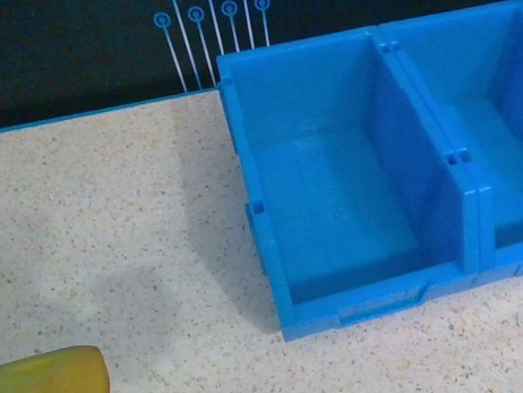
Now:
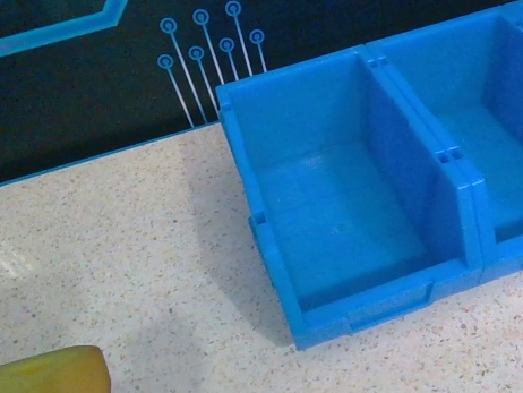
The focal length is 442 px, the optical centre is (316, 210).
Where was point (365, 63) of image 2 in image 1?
[376, 47]
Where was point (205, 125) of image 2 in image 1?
[199, 91]
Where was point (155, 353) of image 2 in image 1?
[137, 331]
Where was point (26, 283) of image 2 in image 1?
[1, 246]
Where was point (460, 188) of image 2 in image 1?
[466, 193]
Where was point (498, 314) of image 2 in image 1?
[486, 317]
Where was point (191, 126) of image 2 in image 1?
[185, 91]
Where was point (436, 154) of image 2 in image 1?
[444, 155]
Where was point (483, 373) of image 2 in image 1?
[467, 375]
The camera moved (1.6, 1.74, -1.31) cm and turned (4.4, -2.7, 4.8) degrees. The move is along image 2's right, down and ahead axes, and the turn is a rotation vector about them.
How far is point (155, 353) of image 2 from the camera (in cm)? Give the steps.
Same point in image 1: (137, 331)
Lens distortion: small
Without the rotation = (137, 331) rotated by (-4.4, 2.7, -4.8) degrees = (169, 380)
Shift in y = 380 - 353 = 27 px
Pixels from centre = 380 - 210 = 170 px
Depth = (focal length * move down - pixels from centre * move ahead) / shift = (442 * 1.74 - 170 * (-1.31)) / 27 = (769.08 - (-222.7)) / 27 = 991.78 / 27 = 36.7 cm
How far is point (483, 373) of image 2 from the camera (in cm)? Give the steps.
Same point in image 1: (467, 375)
Lens distortion: small
Without the rotation = (467, 375) rotated by (-4.4, 2.7, -4.8) degrees = (511, 403)
Shift in y = 403 - 373 = 30 px
Pixels from centre = 403 - 210 = 193 px
Depth = (focal length * move down - pixels from centre * move ahead) / shift = (442 * 1.74 - 193 * (-1.31)) / 30 = (769.08 - (-252.83)) / 30 = 1021.91 / 30 = 34.1 cm
